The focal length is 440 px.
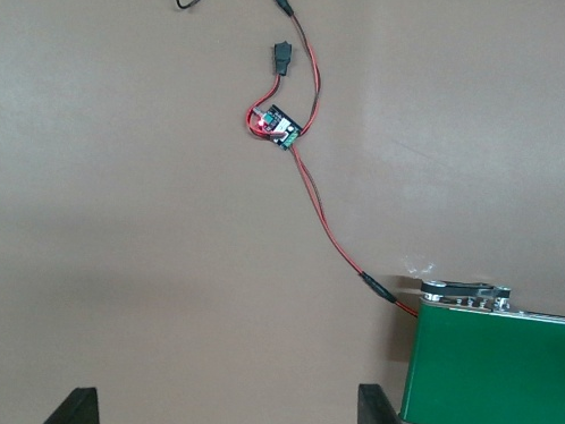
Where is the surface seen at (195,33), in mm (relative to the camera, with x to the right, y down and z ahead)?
(-108, -221, 546)

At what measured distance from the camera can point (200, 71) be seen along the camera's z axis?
0.55 metres

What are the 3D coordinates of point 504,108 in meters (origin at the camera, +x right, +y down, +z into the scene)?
(0.282, -0.132, 0.578)

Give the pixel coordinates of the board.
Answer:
(278, 126)

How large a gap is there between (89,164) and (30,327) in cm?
23.3

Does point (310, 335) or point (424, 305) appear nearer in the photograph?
point (424, 305)

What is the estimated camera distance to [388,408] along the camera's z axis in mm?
131

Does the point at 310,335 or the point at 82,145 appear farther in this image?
the point at 310,335

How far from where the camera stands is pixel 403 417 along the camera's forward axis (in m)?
0.54

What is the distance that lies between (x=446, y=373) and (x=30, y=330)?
53.8cm

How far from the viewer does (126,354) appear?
0.57m

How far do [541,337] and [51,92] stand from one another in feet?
2.20

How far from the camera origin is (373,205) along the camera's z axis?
57.8 cm

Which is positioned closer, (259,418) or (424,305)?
(424,305)

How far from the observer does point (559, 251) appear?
0.60m

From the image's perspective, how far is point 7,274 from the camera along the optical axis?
55.5 centimetres

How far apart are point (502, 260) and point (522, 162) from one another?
13.0 centimetres

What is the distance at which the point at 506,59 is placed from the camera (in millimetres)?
573
